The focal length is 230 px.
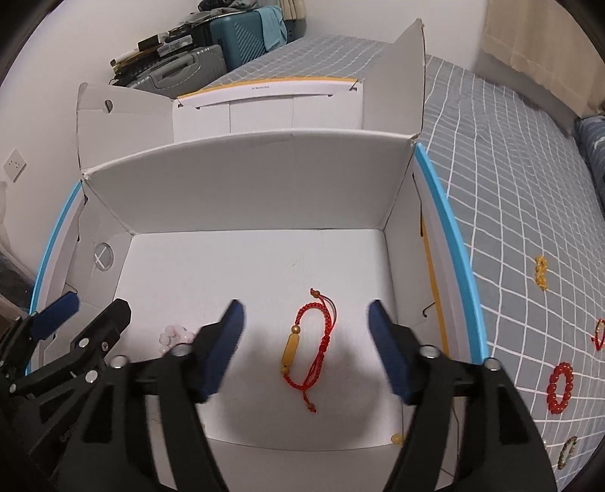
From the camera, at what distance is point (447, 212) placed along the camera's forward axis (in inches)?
4.56

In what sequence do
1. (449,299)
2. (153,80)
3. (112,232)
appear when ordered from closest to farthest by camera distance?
(449,299), (112,232), (153,80)

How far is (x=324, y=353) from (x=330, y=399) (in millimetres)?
42

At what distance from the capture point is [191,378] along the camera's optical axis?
6.1 cm

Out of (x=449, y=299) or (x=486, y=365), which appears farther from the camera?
(x=449, y=299)

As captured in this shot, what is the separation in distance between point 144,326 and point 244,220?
16.5cm

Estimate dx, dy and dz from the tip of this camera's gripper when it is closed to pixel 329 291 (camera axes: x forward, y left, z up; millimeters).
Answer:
(86, -18, -6)

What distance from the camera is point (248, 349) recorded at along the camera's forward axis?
0.617 feet

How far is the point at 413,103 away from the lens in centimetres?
14.9

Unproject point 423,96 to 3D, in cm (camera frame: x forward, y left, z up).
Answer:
(13.3, -8.6, 11.3)

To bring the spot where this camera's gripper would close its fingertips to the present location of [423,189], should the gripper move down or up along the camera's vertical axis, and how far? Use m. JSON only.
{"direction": "up", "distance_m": 0.075}

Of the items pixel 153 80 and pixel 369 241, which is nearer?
pixel 369 241

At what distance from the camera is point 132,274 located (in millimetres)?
226

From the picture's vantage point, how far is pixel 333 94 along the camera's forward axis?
32.5 cm

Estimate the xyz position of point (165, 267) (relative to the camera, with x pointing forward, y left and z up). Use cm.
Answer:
(23.1, 16.5, -2.4)

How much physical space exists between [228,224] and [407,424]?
10.42 inches

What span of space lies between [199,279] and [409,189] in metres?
0.218

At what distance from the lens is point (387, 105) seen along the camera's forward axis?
213mm

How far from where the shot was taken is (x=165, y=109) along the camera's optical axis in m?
0.303

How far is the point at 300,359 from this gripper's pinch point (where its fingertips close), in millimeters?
81

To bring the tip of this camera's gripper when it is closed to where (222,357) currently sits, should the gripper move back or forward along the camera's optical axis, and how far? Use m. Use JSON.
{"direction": "back", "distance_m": 0.049}

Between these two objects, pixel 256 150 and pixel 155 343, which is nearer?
pixel 256 150

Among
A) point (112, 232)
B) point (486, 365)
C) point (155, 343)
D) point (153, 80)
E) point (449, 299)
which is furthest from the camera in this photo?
point (153, 80)

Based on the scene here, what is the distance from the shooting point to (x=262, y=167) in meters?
0.177

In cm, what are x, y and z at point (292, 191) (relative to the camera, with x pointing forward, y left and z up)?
(20.1, 1.5, 4.8)

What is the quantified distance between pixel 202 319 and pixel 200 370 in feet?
0.513

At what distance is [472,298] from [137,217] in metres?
0.321
